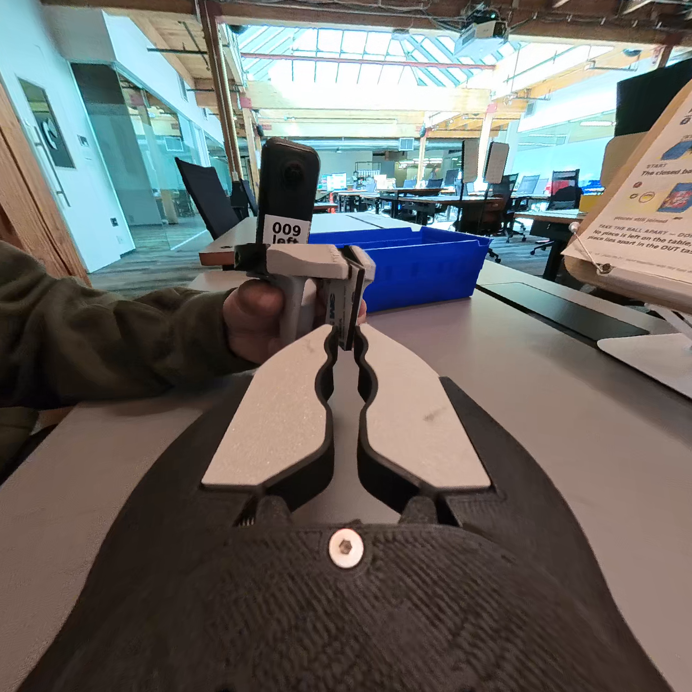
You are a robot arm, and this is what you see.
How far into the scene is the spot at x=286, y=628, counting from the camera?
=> around 0.04 m
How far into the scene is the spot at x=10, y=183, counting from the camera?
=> around 0.60 m
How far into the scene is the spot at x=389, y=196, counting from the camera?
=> around 4.56 m
